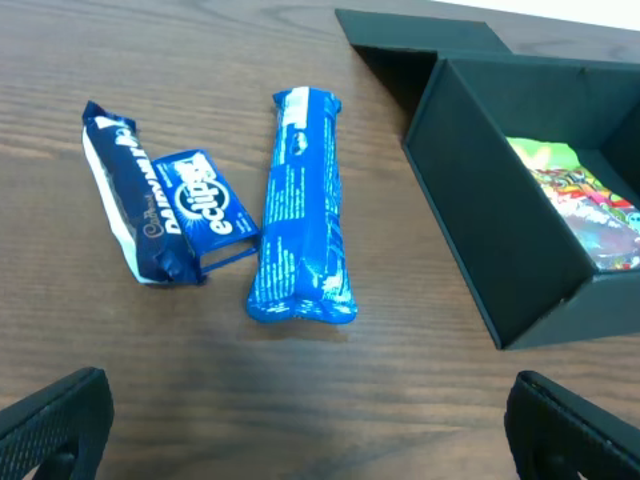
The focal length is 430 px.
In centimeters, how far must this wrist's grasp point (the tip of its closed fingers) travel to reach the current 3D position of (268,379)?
12.9

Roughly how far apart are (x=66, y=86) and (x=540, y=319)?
363 millimetres

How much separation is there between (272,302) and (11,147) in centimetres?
21.1

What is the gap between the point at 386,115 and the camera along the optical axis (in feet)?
1.25

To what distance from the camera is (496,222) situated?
9.98 inches

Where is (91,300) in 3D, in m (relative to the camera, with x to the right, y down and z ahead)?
(-0.121, 0.032, 0.224)

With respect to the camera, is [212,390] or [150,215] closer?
[212,390]

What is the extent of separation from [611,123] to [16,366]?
0.46 meters

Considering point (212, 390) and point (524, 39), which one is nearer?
point (212, 390)

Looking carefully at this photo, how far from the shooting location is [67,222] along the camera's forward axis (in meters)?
0.25

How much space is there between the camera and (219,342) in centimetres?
22.4

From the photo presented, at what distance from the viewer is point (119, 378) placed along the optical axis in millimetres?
203

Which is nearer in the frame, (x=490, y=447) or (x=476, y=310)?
(x=490, y=447)

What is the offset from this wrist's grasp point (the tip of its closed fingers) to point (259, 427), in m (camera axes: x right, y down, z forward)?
(-0.024, 0.054, 0.107)

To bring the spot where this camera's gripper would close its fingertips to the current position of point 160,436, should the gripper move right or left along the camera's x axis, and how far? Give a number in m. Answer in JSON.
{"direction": "left", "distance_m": 0.068}

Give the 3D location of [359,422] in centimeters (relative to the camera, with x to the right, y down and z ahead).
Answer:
(1.9, 8.9, 21.3)

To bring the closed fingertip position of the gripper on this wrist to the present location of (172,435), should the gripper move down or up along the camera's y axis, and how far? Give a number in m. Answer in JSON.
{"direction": "down", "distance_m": 0.055}

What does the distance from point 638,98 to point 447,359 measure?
28.6 centimetres

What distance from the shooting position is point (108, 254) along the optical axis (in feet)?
0.80

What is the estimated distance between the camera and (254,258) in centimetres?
26.0

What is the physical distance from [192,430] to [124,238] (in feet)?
0.35

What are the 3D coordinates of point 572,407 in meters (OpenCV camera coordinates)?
(0.044, 0.029, 0.076)

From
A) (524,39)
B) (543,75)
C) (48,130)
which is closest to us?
(48,130)

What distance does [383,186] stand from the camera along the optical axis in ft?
1.06

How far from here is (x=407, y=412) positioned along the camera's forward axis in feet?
0.72

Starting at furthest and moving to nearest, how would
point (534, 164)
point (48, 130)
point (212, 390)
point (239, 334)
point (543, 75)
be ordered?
point (534, 164) > point (543, 75) > point (48, 130) > point (239, 334) > point (212, 390)

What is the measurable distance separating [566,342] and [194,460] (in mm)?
220
